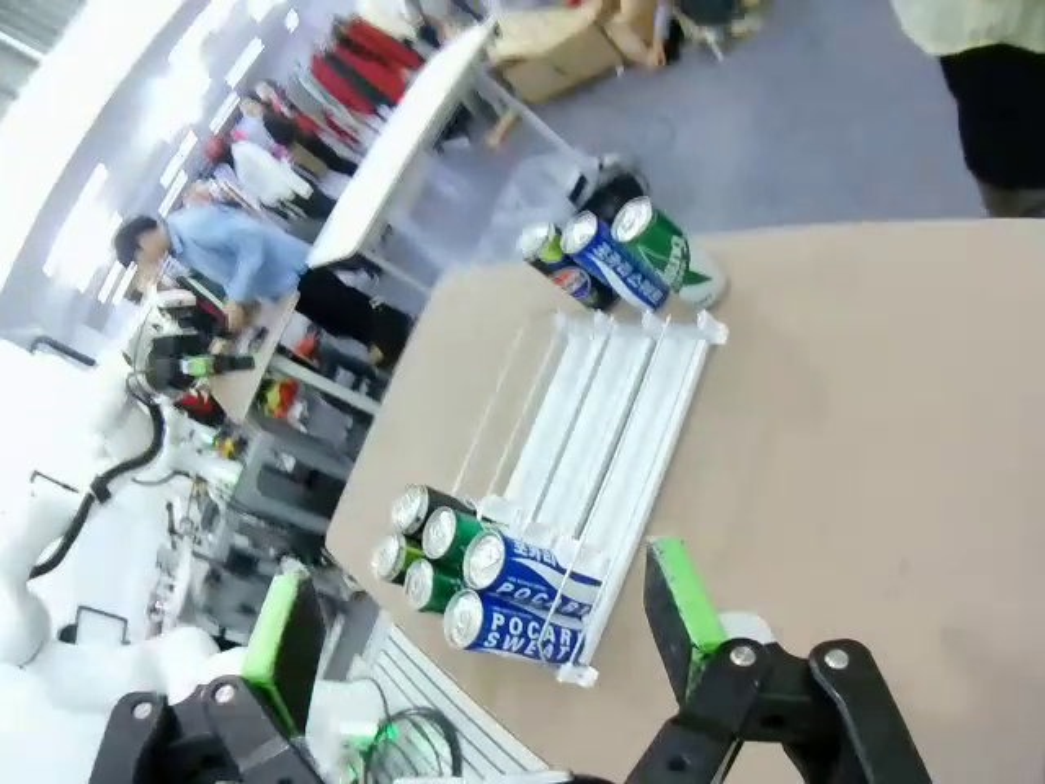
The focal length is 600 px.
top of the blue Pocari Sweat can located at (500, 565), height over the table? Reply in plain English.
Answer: The top of the blue Pocari Sweat can located at (500, 565) is 14.4 centimeters above the table.
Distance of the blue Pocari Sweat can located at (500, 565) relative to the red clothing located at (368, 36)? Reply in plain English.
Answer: The straight-line distance between the red clothing located at (368, 36) and the blue Pocari Sweat can located at (500, 565) is 373.7 centimeters.
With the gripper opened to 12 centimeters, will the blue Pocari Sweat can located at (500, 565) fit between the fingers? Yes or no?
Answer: yes
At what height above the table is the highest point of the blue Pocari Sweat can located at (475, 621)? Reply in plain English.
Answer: Measured up from the table, the highest point of the blue Pocari Sweat can located at (475, 621) is at 14.1 centimeters.
